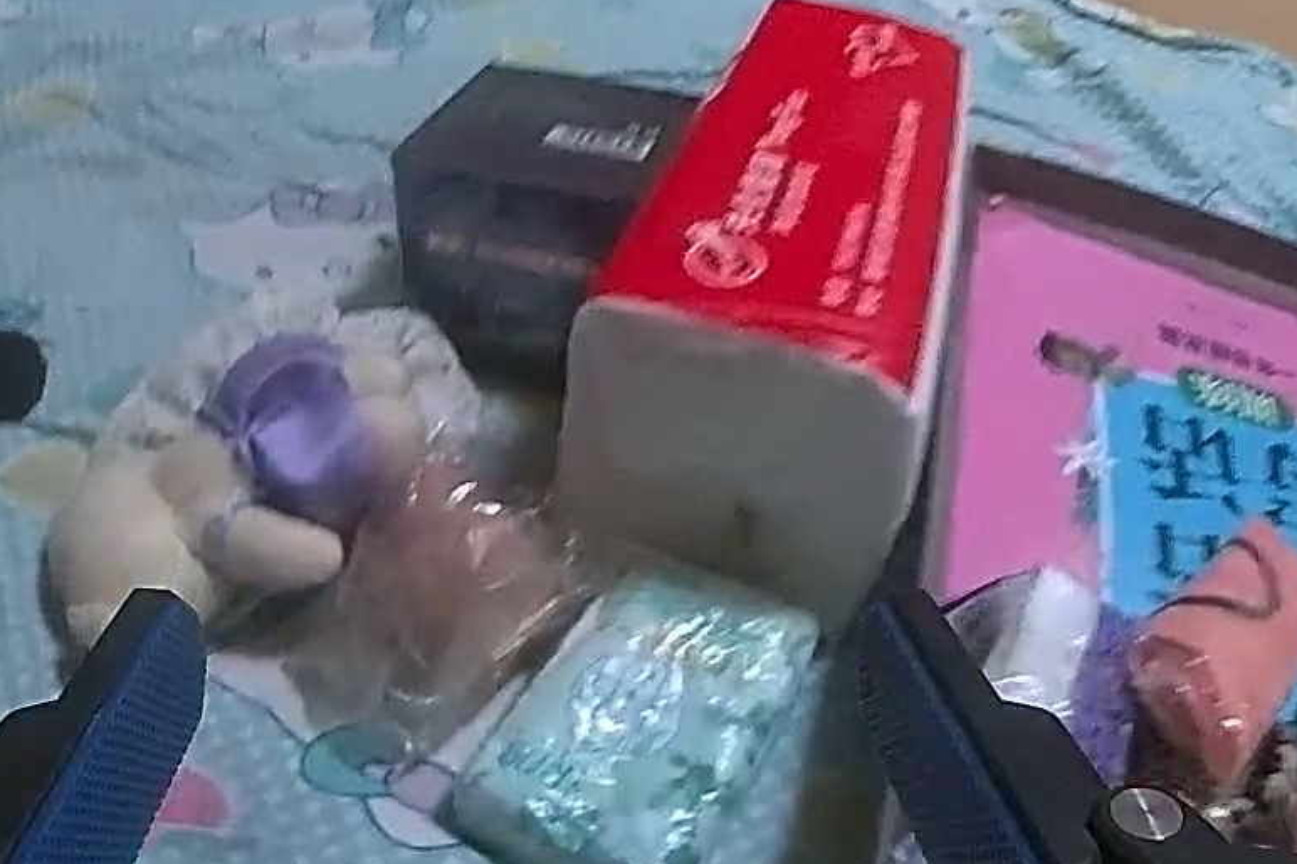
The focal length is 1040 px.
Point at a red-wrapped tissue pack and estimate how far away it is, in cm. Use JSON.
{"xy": [760, 325], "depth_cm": 20.0}
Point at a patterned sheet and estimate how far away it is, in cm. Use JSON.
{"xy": [98, 74], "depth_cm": 42.8}
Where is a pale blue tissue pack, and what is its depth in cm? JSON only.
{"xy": [602, 780], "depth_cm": 19.8}
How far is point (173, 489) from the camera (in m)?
0.23
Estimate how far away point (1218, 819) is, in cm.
17.4
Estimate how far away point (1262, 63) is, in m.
0.50
